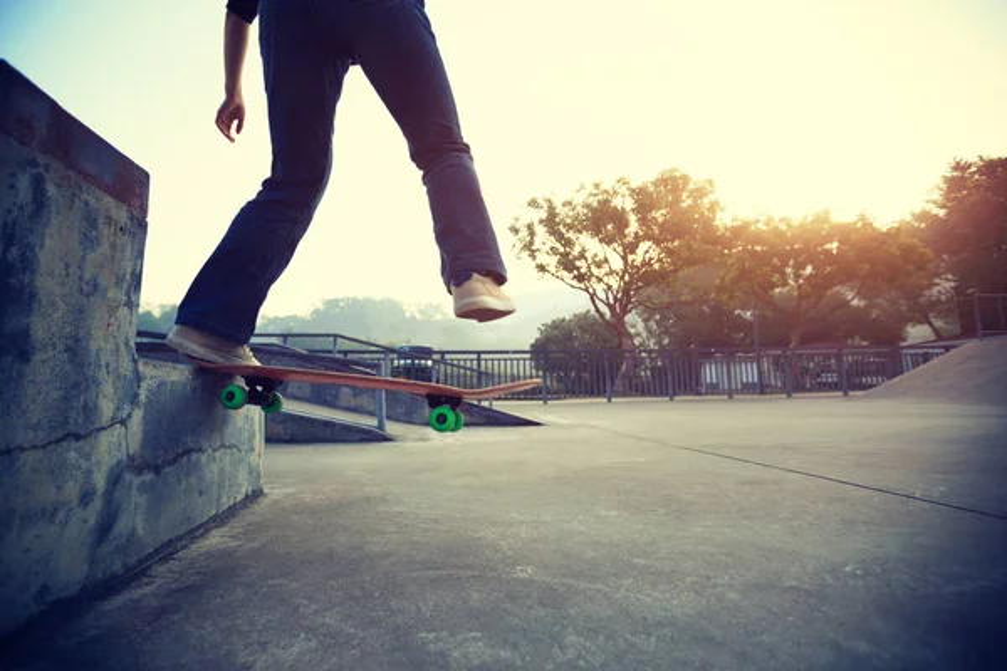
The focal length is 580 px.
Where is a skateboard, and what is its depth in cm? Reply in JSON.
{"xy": [425, 390], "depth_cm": 129.5}
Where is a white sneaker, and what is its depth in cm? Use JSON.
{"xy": [208, 348], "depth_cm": 120.8}
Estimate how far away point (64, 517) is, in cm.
84.2
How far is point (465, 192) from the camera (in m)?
1.291
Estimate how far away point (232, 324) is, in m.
1.234
